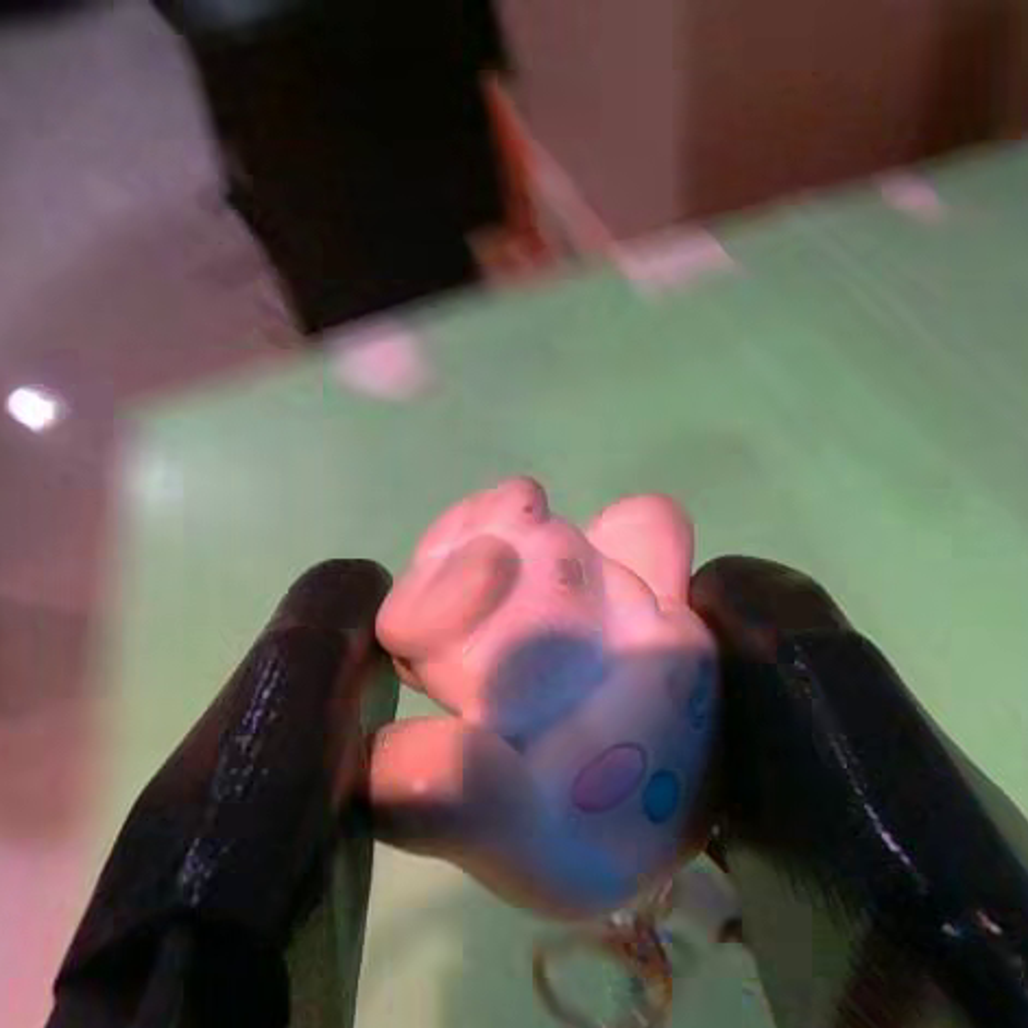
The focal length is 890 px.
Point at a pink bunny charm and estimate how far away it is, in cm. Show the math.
Pixel: (553, 634)
Edges: (534, 909), (555, 515)
Apparent size = √((555 − 534)² + (909 − 515)²) = 395 px
Actual size ≈ 3.5 cm
Depth = focal length × actual size ÷ apparent size = 890 × 3.5 ÷ 395 = 7.9 cm
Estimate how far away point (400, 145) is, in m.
0.801
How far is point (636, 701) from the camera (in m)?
0.075
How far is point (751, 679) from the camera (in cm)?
7.6
